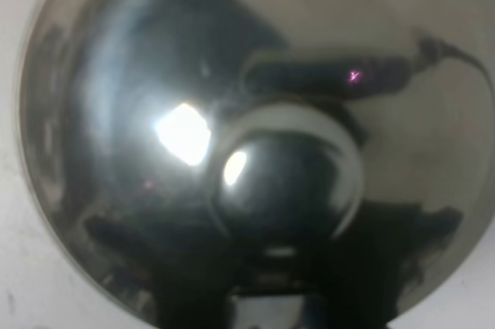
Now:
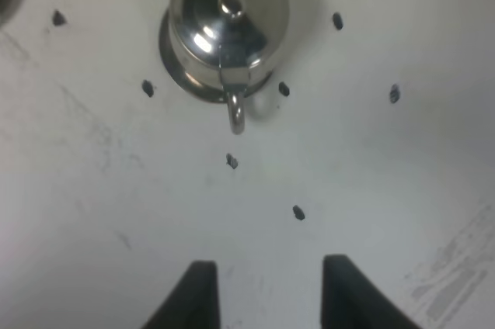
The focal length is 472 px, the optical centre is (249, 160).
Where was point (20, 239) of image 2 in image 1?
out of view
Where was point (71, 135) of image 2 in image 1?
out of view
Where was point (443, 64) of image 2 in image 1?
out of view
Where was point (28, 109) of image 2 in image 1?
out of view
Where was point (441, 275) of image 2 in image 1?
out of view
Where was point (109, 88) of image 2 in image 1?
out of view
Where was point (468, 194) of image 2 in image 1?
out of view
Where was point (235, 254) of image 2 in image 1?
out of view
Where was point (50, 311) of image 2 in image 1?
out of view
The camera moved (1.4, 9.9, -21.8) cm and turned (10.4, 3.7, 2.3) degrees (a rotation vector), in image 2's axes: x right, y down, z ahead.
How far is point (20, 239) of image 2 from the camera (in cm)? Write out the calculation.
Same point in image 1: out of view, so can't triangulate
Depth ≈ 36.2 cm
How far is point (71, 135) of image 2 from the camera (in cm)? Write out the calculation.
Same point in image 1: out of view, so can't triangulate
Depth ≈ 36.3 cm
